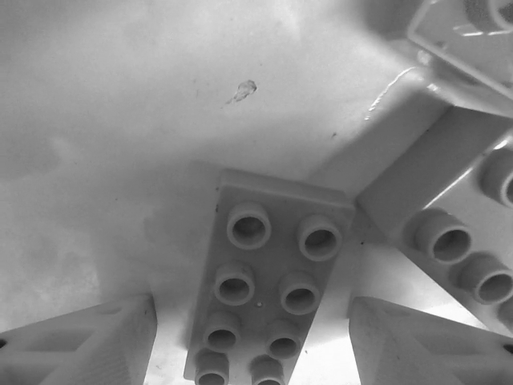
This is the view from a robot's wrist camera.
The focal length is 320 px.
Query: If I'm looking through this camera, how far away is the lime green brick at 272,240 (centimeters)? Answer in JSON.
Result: {"result_cm": 7.3}
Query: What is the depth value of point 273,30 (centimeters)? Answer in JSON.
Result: {"result_cm": 6.5}
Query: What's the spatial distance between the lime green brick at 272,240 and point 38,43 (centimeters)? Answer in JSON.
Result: {"result_cm": 6.5}
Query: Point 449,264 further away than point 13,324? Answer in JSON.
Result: {"result": false}
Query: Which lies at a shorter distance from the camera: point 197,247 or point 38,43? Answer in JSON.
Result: {"result": "point 38,43"}
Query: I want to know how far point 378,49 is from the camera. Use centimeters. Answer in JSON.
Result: {"result_cm": 6.7}
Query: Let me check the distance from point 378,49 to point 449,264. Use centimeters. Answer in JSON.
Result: {"result_cm": 4.7}
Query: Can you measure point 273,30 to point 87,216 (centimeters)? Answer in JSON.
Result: {"result_cm": 6.3}
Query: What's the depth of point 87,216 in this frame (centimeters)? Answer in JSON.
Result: {"result_cm": 8.0}
